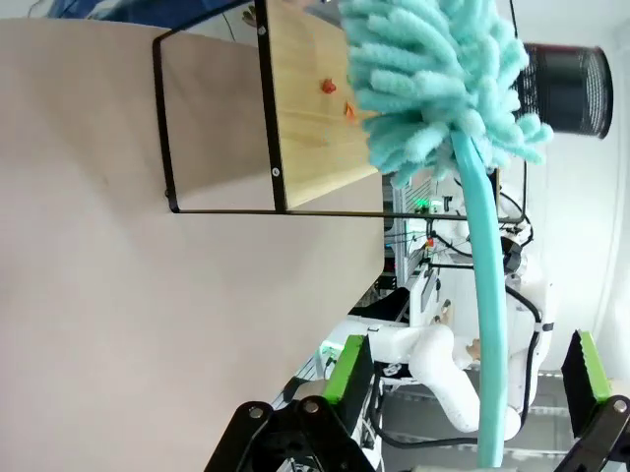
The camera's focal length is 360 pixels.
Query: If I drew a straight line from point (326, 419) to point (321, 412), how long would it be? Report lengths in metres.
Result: 0.003 m
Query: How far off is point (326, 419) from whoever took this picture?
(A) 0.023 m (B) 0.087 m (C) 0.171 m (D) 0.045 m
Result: B
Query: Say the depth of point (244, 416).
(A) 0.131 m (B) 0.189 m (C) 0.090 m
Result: C
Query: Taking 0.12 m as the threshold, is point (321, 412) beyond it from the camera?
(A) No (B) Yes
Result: A
